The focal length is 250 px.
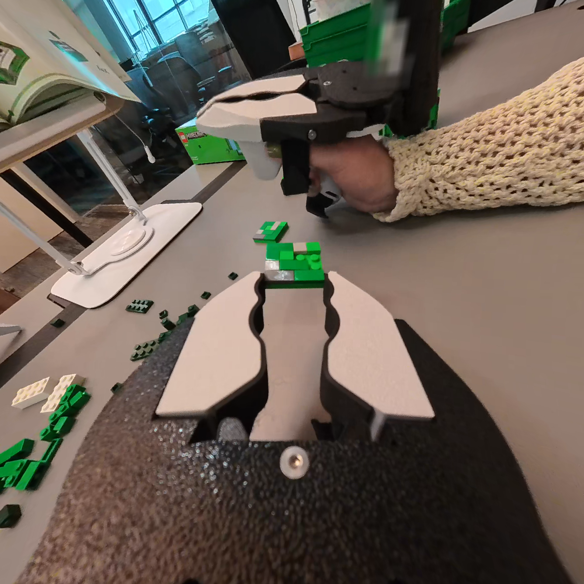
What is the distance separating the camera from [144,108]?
9.697ft

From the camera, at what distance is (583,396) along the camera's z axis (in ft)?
0.390

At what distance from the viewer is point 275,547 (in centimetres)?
4.0

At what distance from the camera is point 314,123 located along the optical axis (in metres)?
0.165

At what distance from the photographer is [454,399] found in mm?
66

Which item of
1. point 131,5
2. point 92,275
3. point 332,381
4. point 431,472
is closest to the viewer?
point 431,472

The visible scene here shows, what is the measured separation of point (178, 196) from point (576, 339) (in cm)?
55.4

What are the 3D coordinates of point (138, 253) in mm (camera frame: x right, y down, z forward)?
(-225, -56, 359)

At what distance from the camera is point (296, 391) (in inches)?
6.43

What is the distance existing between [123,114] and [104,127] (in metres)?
0.254

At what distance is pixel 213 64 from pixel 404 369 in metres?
4.491

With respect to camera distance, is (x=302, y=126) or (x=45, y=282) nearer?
(x=302, y=126)

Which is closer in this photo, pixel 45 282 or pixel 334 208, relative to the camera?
pixel 334 208

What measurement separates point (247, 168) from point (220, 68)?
401.8 cm

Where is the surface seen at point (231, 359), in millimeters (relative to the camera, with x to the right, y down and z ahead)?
(-19, 21, 76)

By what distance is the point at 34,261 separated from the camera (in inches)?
101.06

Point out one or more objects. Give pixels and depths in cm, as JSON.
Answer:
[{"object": "green tiled plate assembly", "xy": [295, 263], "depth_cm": 13.7}, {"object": "smaller tiled square", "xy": [271, 231], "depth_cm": 28.6}, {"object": "grey table", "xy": [442, 315], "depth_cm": 16.7}]

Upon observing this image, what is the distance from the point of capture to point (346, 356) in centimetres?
7.8
